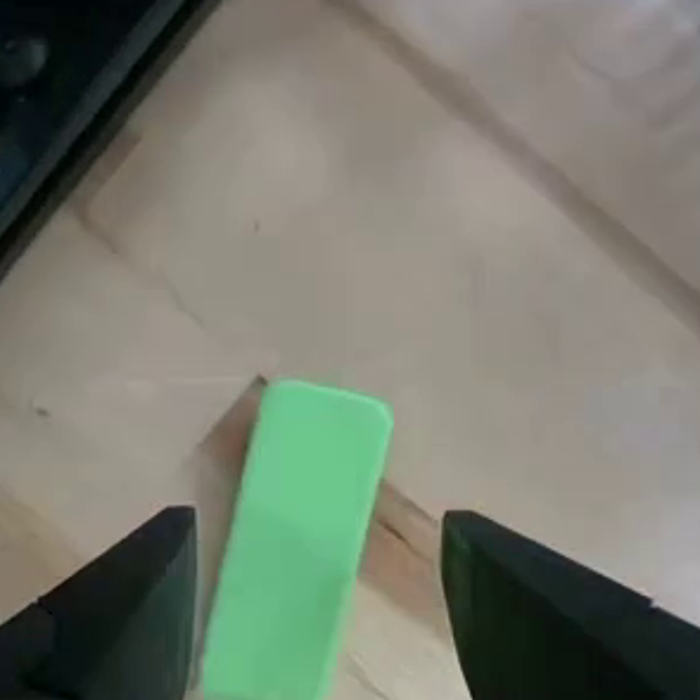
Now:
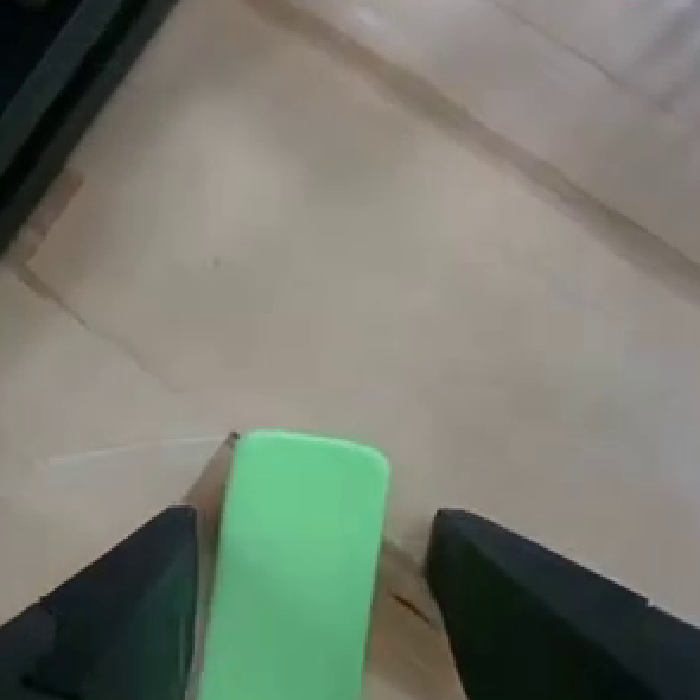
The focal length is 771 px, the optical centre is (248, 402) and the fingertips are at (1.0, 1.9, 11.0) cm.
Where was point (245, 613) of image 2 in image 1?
[258, 539]
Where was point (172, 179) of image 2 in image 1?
[221, 145]
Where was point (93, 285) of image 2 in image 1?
[143, 233]
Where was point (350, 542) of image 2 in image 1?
[354, 485]
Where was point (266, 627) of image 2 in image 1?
[275, 553]
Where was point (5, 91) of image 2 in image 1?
[89, 70]
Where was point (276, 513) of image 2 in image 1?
[292, 453]
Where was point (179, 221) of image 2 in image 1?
[224, 184]
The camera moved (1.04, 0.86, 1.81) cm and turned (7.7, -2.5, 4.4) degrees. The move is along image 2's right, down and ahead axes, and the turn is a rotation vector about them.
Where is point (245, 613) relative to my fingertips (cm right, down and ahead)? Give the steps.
Match in image 1: (258, 539)
Lens distortion: small
Corrected for the turn = (258, 539) rotated by (-7.7, 2.5, -4.4) degrees = (308, 647)
Parallax in x = 308 − 245 = 63 px
Pixels from centre = 308 − 248 = 60 px
Depth = (focal length × move right − pixels from centre × move ahead) ÷ parallax = (771 × 1.04 − 60 × 1.81) ÷ 63 = (801.84 − 108.6) ÷ 63 = 693.24 ÷ 63 = 11.0 cm
Right of the camera = (x − centre x) × depth ÷ focal length = (245 − 248) × 11.0 ÷ 771 = 0.0 cm
Down from the camera = (y − centre y) × depth ÷ focal length = (613 − 402) × 11.0 ÷ 771 = 3.0 cm
Offset = (right, down, depth) − fingertips = (0.0, 3.0, 11.0) − (1.0, 1.9, 11.0) = (-1.0, 1.1, 0.0) cm
Is that point where the fingertips would close? maybe
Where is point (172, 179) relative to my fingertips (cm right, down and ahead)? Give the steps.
Match in image 1: (221, 145)
Lens distortion: small
Corrected for the turn = (221, 145) rotated by (-7.7, 2.5, -4.4) degrees = (240, 257)
Parallax in y = 257 − 179 = 78 px
Pixels from centre = 257 − 402 = -145 px
Depth = (focal length × move down − pixels from centre × move ahead) ÷ parallax = (771 × 0.86 − (-145) × 1.81) ÷ 78 = (663.06 − (-262.45)) ÷ 78 = 925.51 ÷ 78 = 11.9 cm
Right of the camera = (x − centre x) × depth ÷ focal length = (172 − 248) × 11.9 ÷ 771 = -1.2 cm
Down from the camera = (y − centre y) × depth ÷ focal length = (179 − 402) × 11.9 ÷ 771 = -3.4 cm
Offset = (right, down, depth) − fingertips = (-1.2, -3.4, 11.9) − (1.0, 1.9, 11.0) = (-2.2, -5.3, 0.9) cm
Is that point where the fingertips would close? no
